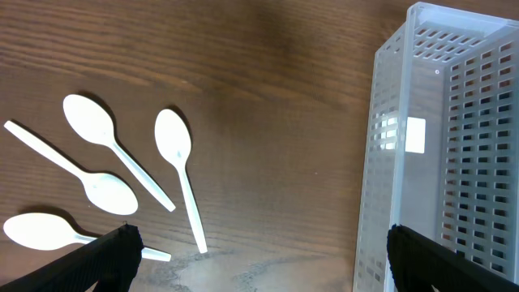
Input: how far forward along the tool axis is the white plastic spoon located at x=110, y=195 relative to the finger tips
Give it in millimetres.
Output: 169 mm forward.
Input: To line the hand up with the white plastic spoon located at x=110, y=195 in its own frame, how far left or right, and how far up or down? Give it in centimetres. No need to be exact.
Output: It's 17 cm left and 11 cm down.
